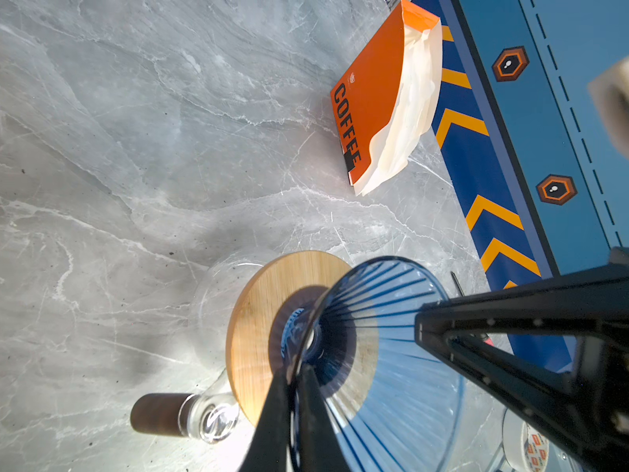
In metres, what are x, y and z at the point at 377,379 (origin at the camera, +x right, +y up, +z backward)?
(0.034, -0.073, -0.150)

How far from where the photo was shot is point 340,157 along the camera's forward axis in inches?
13.96

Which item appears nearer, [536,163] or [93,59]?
[93,59]

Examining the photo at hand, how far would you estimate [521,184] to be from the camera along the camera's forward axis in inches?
18.74

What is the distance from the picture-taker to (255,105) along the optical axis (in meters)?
0.297

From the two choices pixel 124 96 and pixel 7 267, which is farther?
pixel 124 96

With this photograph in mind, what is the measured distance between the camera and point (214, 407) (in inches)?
5.31

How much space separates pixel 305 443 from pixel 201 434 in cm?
10.1

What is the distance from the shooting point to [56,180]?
7.52 inches

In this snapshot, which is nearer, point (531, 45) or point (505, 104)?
point (531, 45)

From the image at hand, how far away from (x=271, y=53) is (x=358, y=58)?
0.348ft

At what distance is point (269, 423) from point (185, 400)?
0.103 m

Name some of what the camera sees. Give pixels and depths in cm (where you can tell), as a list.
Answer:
- orange pack (367,102): 30.3 cm
- table (90,163): 20.5 cm
- blue glass dripper (392,367)
- clear carafe (212,286)
- wooden collar (252,322): 13.6 cm
- blue side wall (539,122): 43.2 cm

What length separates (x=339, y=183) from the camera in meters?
0.347

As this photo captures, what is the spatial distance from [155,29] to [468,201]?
1.856 feet

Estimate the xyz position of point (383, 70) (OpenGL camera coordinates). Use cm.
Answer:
(7.0, 16.2, -28.0)

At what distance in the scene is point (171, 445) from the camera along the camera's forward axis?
8.24 inches

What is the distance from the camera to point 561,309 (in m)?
0.105
